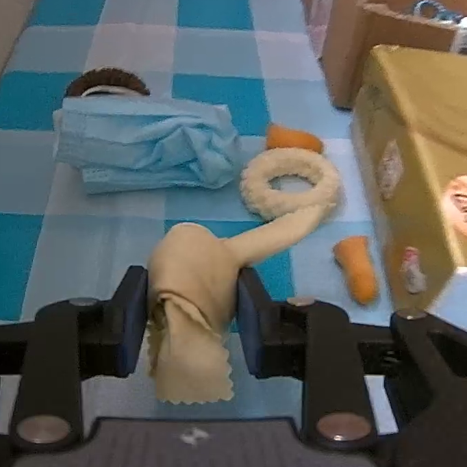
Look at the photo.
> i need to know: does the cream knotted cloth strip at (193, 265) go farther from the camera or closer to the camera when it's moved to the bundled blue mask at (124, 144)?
Farther
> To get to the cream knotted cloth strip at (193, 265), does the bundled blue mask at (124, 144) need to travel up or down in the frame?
Down
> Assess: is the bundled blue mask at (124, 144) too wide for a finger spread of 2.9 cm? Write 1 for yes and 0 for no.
1
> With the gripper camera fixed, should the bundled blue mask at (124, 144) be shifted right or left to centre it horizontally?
Right
